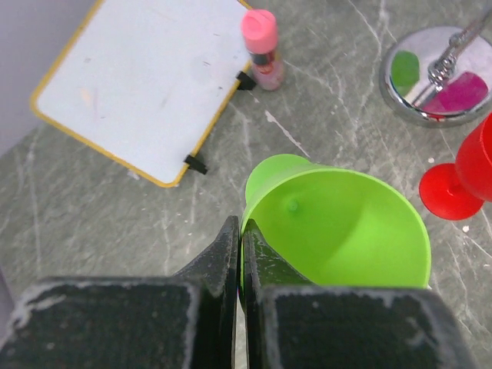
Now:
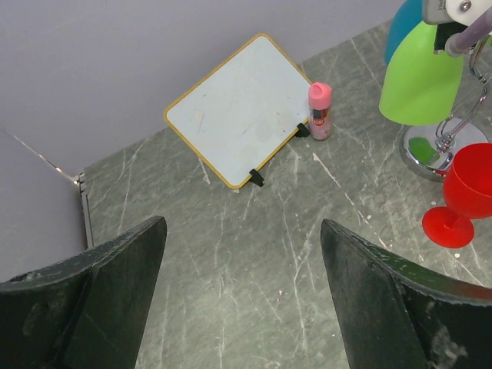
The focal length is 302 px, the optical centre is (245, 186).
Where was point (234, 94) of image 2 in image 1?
[133, 48]
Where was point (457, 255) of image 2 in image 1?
[465, 229]
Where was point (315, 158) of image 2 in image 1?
[270, 119]
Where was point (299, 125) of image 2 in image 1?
[239, 76]
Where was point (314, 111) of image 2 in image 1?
[255, 56]
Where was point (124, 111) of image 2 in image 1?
out of view
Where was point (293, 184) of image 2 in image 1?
[246, 161]
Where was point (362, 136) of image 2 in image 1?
[327, 74]
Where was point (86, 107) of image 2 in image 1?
out of view
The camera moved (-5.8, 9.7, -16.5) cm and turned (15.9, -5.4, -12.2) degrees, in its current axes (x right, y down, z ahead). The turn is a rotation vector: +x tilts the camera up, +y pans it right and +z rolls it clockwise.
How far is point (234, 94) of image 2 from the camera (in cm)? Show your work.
Match in image 1: (133, 48)
Lens distortion: small
Without the rotation = (133, 48) rotated by (-15.9, 5.4, 12.2) degrees = (192, 127)
Shift in x = 192 - 234 = -42 px
Pixels from centre = 192 - 245 = -53 px
Depth = (focal length * move right - pixels from centre * move ahead) / shift = (302 * (-5.8) - (-53) * (-16.5)) / (-42) = (-1751.6 - 874.5) / (-42) = -2626.1 / (-42) = 62.5 cm
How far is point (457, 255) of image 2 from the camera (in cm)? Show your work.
Match in image 1: (465, 229)
Lens distortion: small
Without the rotation = (465, 229) rotated by (-15.9, 5.4, 12.2) degrees = (514, 388)
Shift in y = 388 - 255 = 133 px
Pixels from centre = 388 - 186 = 202 px
Depth = (focal length * move down - pixels from centre * move ahead) / shift = (302 * 9.7 - 202 * (-16.5)) / 133 = (2929.4 - (-3333)) / 133 = 6262.4 / 133 = 47.1 cm
